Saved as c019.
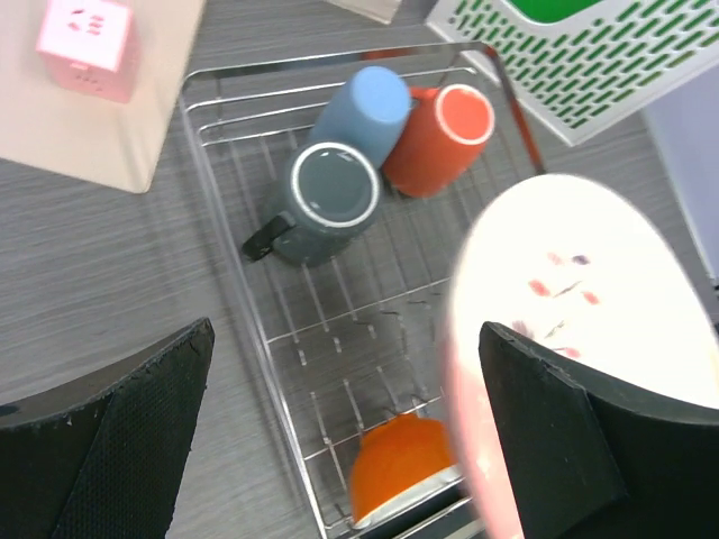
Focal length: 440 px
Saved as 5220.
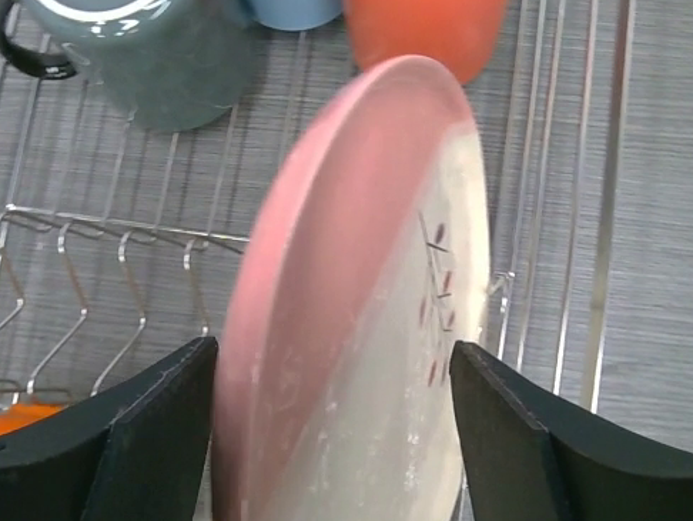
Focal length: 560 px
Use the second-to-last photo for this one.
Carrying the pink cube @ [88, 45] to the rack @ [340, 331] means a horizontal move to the right in the frame.
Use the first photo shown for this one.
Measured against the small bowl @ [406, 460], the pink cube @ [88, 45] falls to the left in the image.
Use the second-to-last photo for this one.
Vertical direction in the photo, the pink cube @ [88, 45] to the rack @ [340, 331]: down.
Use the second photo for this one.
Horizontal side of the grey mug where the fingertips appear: right
